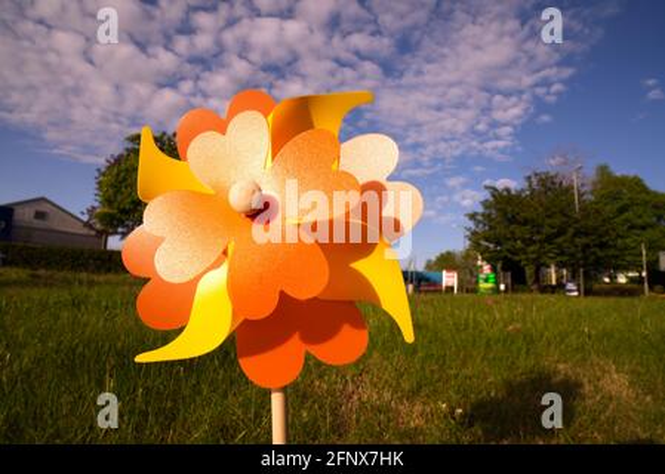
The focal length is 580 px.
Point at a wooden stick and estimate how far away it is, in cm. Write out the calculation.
Pixel: (279, 415)
Endpoints: (277, 388), (280, 443)
Apparent size = sqrt((280 - 277)^2 + (443 - 388)^2) = 55 px
Physical size: about 5.0 cm
Depth = focal length * physical size / apparent size = 580 * 5.0 / 55 = 52.7 cm
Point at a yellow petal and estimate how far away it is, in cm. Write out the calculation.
Pixel: (202, 322)
Endpoints: (162, 360), (227, 265)
Apparent size = sqrt((227 - 162)^2 + (360 - 265)^2) = 115 px
Physical size: about 10.7 cm
Depth = focal length * physical size / apparent size = 580 * 10.7 / 115 = 54.0 cm
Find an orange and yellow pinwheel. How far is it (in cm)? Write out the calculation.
Pixel: (277, 268)
Endpoints: (179, 357), (369, 94)
Apparent size = sqrt((369 - 179)^2 + (357 - 94)^2) = 324 px
Physical size: about 30.5 cm
Depth = focal length * physical size / apparent size = 580 * 30.5 / 324 = 54.6 cm
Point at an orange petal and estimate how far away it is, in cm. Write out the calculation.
Pixel: (296, 335)
Endpoints: (239, 356), (363, 320)
Apparent size = sqrt((363 - 239)^2 + (356 - 320)^2) = 129 px
Physical size: about 12.1 cm
Depth = focal length * physical size / apparent size = 580 * 12.1 / 129 = 54.4 cm
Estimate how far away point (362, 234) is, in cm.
55.3
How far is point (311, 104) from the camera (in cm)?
55.6
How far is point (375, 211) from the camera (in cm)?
57.2
